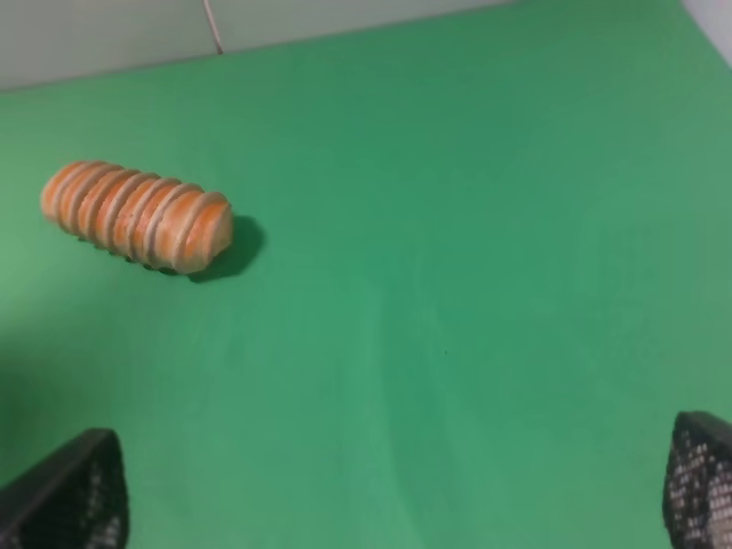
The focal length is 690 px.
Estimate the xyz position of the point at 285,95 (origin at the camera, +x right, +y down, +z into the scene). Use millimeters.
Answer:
(-66, -156, 584)

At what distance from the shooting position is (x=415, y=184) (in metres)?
0.498

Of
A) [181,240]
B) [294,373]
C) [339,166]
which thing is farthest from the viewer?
[339,166]

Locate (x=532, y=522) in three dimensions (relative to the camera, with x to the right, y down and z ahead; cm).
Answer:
(8.1, 11.7, 33.6)

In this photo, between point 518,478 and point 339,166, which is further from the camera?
point 339,166

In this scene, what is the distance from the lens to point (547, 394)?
0.379m

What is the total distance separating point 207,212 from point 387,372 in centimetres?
15.7

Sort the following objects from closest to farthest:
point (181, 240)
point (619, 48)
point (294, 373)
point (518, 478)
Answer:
point (518, 478) → point (294, 373) → point (181, 240) → point (619, 48)

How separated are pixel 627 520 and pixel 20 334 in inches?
14.79

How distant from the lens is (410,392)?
0.389m

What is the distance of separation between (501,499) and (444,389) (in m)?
0.068

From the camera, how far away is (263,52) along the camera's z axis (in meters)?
0.625

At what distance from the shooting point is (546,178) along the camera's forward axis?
1.598 ft

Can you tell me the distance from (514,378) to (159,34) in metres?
0.433

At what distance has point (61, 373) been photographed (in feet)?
1.398

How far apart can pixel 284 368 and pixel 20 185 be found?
0.291 meters

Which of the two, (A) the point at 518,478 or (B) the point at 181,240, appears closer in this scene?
(A) the point at 518,478

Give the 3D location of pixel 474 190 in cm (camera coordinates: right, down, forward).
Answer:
(7.8, -6.3, 48.7)

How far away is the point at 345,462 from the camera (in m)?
0.366

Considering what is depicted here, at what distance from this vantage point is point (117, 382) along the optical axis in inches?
16.42

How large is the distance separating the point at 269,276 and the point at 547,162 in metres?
0.215

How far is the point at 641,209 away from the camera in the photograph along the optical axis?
45.8cm

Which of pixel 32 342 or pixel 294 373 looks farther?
pixel 32 342
